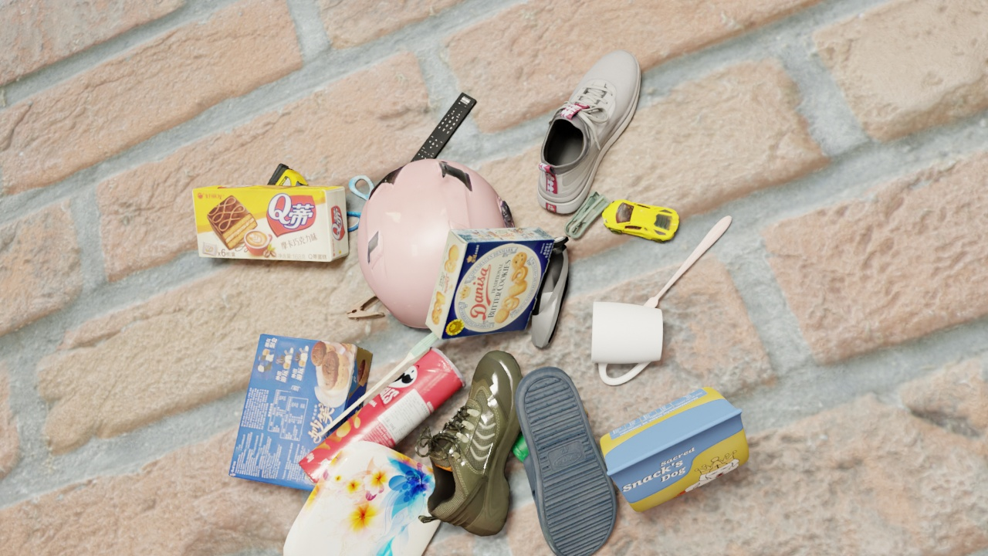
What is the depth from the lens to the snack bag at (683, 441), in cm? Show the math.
Edges: (608, 475), (741, 412)
Real size across the line of sight ≈ 17.0 cm
Apparent size = √((741 - 608)² + (475 - 412)²) = 147 px
Focal length ≈ 710 px
Depth = focal length × real size / apparent size = 710 × 17.0 / 147 = 82.1 cm
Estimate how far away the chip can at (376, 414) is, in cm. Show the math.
Edges: (311, 480), (453, 363)
Real size across the line of sight ≈ 24.5 cm
Apparent size = √((453 - 311)² + (480 - 363)²) = 184 px
Depth = focal length × real size / apparent size = 710 × 24.5 / 184 = 94.5 cm
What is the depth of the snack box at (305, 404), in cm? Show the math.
Edges: (318, 340), (285, 486)
Real size across the line of sight ≈ 21.5 cm
Apparent size = √((318 - 285)² + (486 - 340)²) = 150 px
Depth = focal length × real size / apparent size = 710 × 21.5 / 150 = 101.8 cm
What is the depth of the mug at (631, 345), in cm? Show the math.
Edges: (617, 302), (617, 385)
Real size across the line of sight ≈ 10.9 cm
Apparent size = 385 - 302 = 83 px
Depth = focal length × real size / apparent size = 710 × 10.9 / 83 = 93.2 cm
